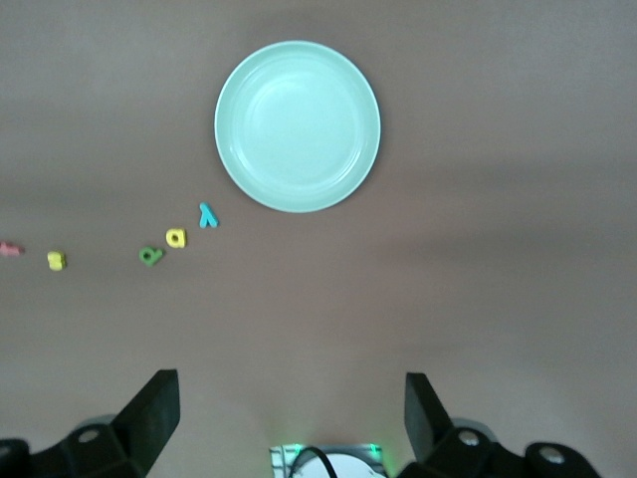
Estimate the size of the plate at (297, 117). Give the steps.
Real span: about 19.8 cm
Edges: (297, 41), (297, 211)
Span in pixels = 211 - 41 = 170 px
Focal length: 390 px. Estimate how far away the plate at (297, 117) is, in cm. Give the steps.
Distance = focal length * real span / span in pixels = 390 * 19.8 / 170 = 45.4 cm
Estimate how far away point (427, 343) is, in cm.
59.0
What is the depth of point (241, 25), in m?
0.441
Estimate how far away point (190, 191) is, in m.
0.514
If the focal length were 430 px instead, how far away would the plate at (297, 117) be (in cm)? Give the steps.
Distance = focal length * real span / span in pixels = 430 * 19.8 / 170 = 50.1 cm
